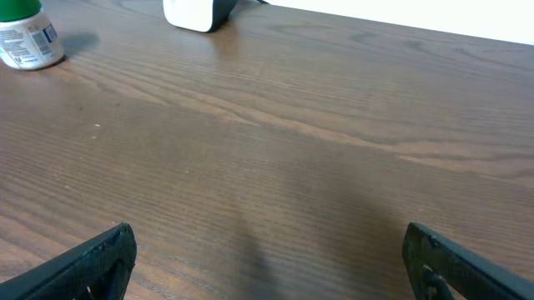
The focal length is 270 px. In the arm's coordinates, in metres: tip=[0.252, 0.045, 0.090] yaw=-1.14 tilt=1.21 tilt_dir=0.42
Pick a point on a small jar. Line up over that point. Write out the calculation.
Small jar: pixel (30, 45)
Where the gripper would land: below the image
Error right in the image ≈ -0.290 m
Error up in the image ≈ 0.280 m
Image right, in the arm's axes = (cos(yaw), sin(yaw)) = (cos(-1.14), sin(-1.14)) = (0.418, -0.909)
Image up, in the arm's axes = (-sin(yaw), cos(yaw)) = (0.909, 0.418)
Move = error right × image right + error up × image up = -0.290 × (0.418, -0.909) + 0.280 × (0.909, 0.418) = (0.133, 0.381) m
Target = tip + move = (0.252, 0.045) + (0.133, 0.381) = (0.385, 0.426) m
Distance to move = √(0.133² + 0.381²) = 0.404 m
Lined up before moving (within 0.02 m)? 0.404 ≥ 0.02, so no
